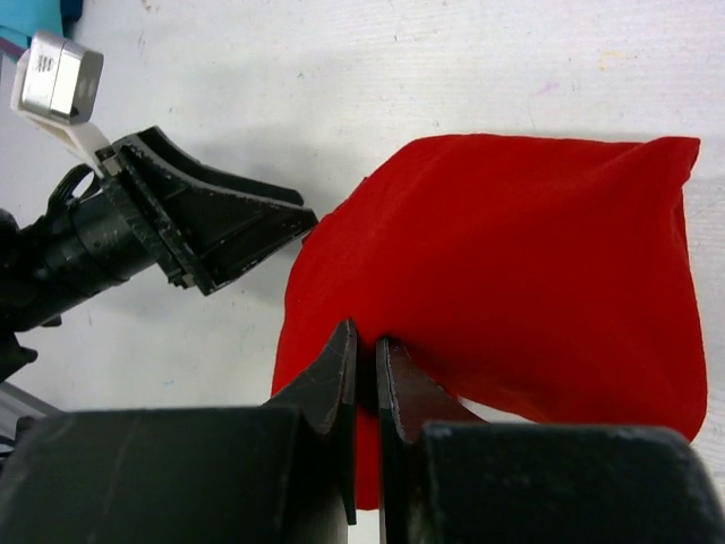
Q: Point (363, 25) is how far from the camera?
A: About 33.9 centimetres
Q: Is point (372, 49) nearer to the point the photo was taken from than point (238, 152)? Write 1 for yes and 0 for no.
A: 1
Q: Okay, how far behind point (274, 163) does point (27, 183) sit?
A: About 19.0 centimetres
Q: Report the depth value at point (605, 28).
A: About 26.1 centimetres
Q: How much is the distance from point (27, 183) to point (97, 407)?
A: About 31.0 centimetres
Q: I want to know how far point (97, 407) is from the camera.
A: About 48.7 centimetres
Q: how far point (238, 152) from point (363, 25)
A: About 15.0 centimetres
